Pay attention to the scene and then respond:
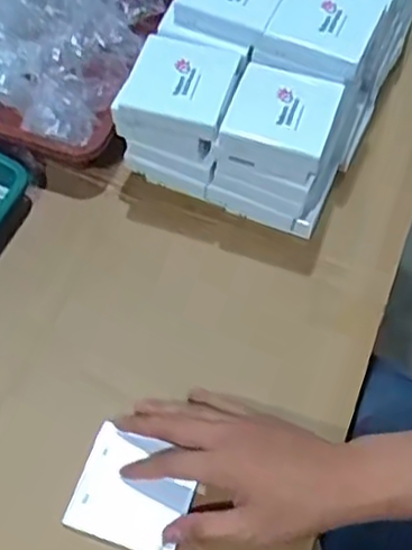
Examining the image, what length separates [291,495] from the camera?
0.488m

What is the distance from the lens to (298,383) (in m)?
0.597

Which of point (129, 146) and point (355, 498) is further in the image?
point (129, 146)

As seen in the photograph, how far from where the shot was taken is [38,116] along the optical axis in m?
0.699

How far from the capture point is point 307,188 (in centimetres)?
60.9

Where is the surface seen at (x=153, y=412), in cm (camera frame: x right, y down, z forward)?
(-4.1, 10.7, 55.6)

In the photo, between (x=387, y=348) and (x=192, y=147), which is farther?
(x=387, y=348)

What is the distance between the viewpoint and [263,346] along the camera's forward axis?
2.084ft

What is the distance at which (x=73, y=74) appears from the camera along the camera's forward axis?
0.706 m

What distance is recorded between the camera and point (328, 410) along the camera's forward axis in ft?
1.941

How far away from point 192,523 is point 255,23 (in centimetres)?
40.5

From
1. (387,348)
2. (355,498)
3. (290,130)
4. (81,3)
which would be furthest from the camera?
(387,348)

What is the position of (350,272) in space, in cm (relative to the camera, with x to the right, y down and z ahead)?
(13.6, -0.2, 68.5)

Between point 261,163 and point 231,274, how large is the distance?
112 mm

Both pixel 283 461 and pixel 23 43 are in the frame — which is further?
pixel 23 43

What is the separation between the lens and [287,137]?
1.909 feet

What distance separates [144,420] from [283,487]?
124 millimetres

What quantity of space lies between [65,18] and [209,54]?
0.666ft

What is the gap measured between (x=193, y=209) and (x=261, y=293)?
0.106 m

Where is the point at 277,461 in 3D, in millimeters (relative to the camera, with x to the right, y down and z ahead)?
(49, 129, 492)

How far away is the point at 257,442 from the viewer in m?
0.505

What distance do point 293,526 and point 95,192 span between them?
35.1cm

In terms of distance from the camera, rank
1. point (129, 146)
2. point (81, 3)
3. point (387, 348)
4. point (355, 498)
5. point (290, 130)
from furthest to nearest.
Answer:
point (387, 348)
point (81, 3)
point (129, 146)
point (290, 130)
point (355, 498)
